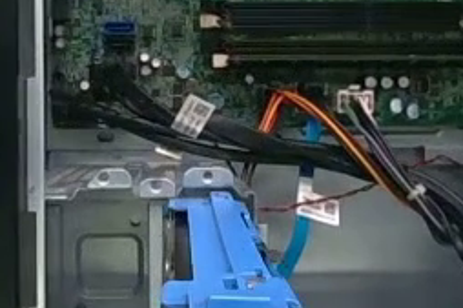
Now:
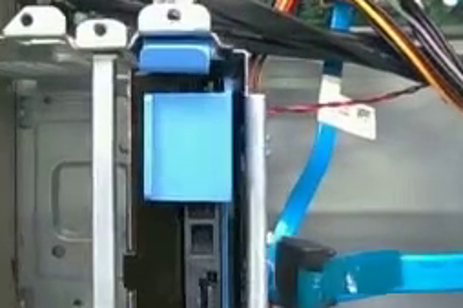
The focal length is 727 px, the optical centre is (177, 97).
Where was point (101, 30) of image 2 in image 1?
[156, 185]
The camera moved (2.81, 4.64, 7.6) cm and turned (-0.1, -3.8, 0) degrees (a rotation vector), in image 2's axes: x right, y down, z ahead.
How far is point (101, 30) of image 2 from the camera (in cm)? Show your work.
Match in image 1: (156, 185)
Lens distortion: small
With the camera's turn undone = (156, 185) rotated by (0.1, 3.8, 0) degrees = (204, 184)
Parallax in y = 184 - 30 = 154 px
Pixels from centre = 184 - 97 = 87 px
Depth = (focal length · move down - pixels from centre · move ahead) / parallax = (727 · 4.64 - 87 · 7.6) / 154 = (3373.28 - 661.2) / 154 = 2712.08 / 154 = 17.6 cm
